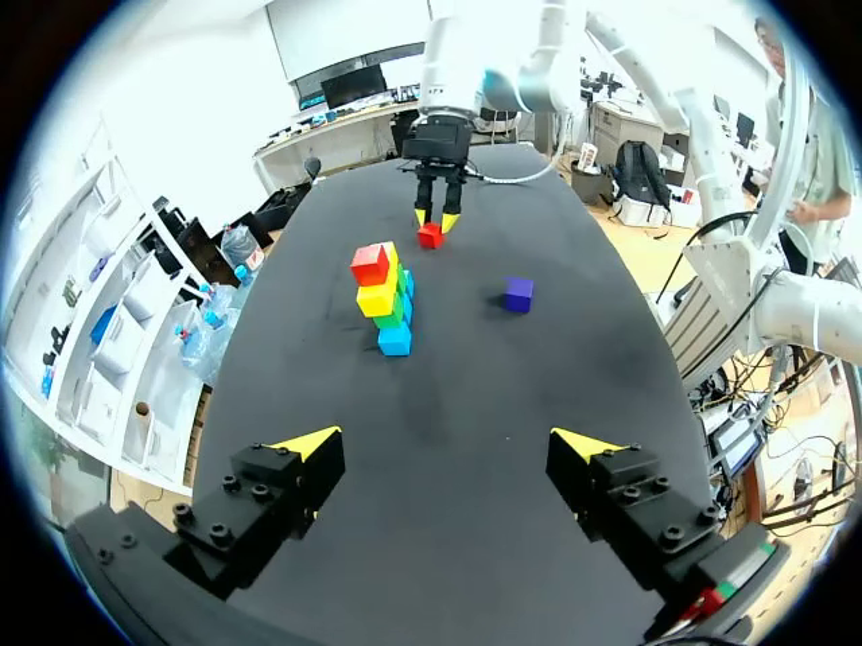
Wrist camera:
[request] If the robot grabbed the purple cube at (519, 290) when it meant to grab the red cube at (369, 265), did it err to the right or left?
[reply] right
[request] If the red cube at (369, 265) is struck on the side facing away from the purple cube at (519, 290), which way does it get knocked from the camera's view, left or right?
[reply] right
